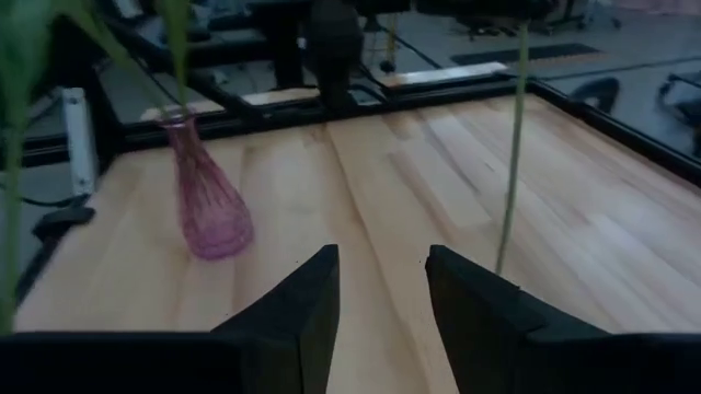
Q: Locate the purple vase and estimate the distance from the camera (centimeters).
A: (208, 203), 33 centimeters
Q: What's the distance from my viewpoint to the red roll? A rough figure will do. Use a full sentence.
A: I can't tell, because I don't see any red roll.
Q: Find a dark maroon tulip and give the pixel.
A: I can't tell, because I don't see any dark maroon tulip.
